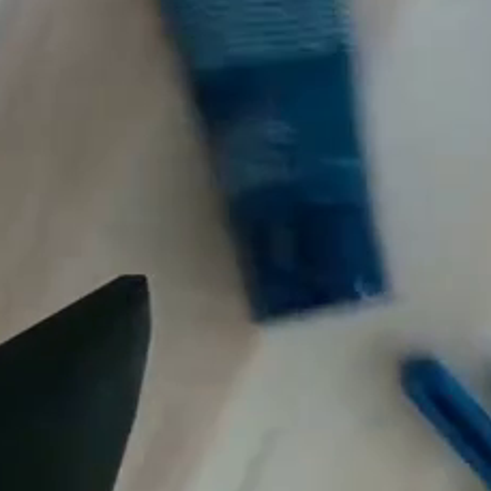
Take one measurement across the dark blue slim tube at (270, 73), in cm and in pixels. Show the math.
Physical size ≈ 3.2 cm
Edge pixels: (190, 86), (351, 61)
Size in the image = √((351 − 190)² + (86 − 61)²) = 163 px
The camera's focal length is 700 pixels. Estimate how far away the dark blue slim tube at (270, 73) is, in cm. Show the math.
Depth = focal length × physical size ÷ size in the image = 700 × 3.2 ÷ 163 = 13.7 cm
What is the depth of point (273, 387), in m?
0.151
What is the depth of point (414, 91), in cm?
15.8
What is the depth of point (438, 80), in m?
0.159
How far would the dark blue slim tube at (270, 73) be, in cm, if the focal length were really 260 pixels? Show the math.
Depth = focal length × physical size ÷ size in the image = 260 × 3.2 ÷ 163 = 5.1 cm
